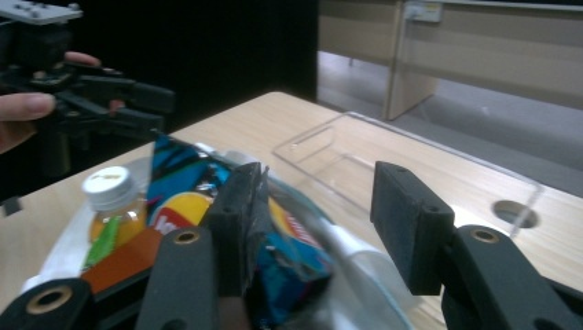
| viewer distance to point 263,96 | 71cm |
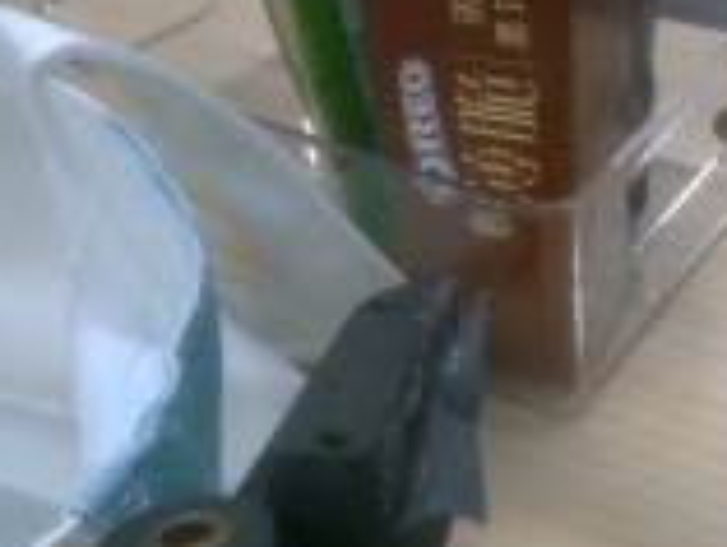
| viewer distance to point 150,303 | 20cm |
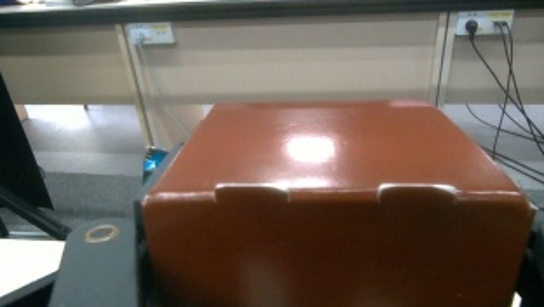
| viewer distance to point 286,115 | 10cm |
